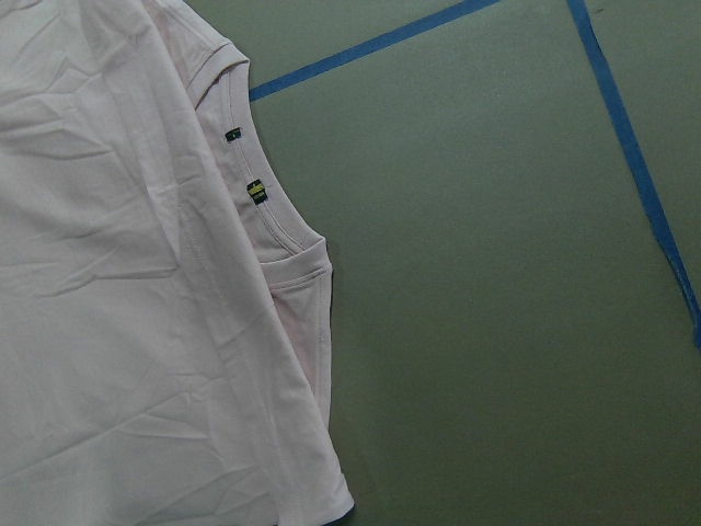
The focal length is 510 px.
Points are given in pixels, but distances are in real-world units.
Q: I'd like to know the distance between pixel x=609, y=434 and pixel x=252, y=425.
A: roughly 23.5 cm
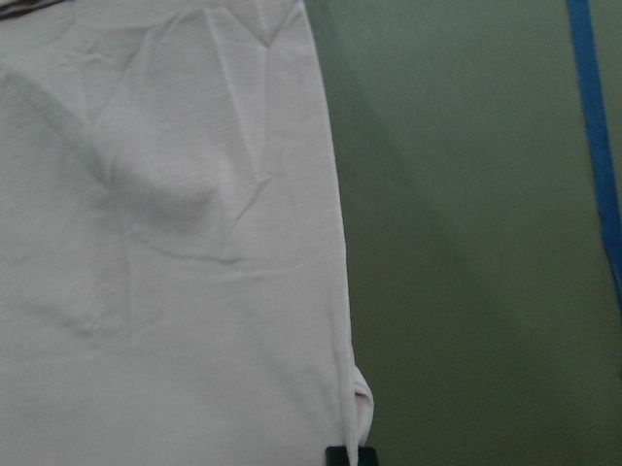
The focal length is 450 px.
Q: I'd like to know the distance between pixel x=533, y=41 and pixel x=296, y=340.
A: roughly 17.7 cm
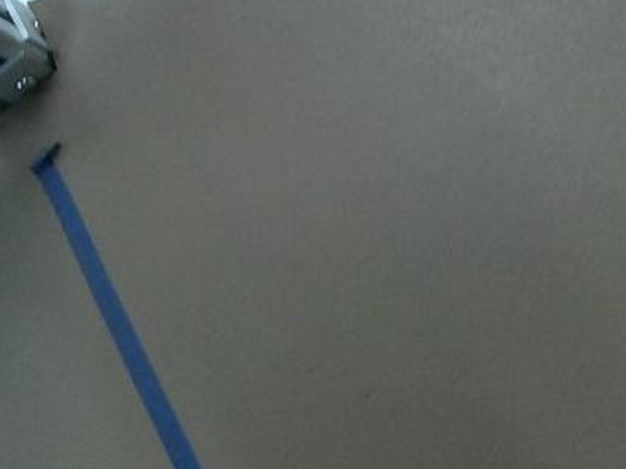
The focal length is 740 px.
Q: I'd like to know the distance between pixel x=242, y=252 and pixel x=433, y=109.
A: roughly 8.9 cm
